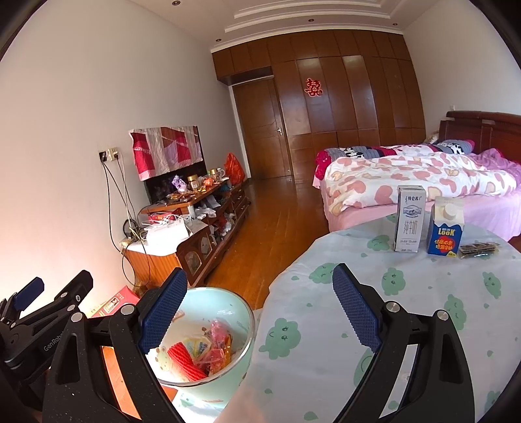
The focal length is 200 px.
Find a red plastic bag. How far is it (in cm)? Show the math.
Location: (232, 166)
Edges: (227, 156), (240, 183)
Apparent size = sqrt((240 - 227)^2 + (183 - 156)^2) = 30 px
Real size: about 32.8 cm
Distance = focal length * real size / apparent size = 200 * 32.8 / 30 = 218.7 cm
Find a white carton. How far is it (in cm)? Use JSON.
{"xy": [411, 196], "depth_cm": 28.1}
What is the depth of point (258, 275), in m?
1.32
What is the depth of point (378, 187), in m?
0.83
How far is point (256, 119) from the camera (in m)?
3.73
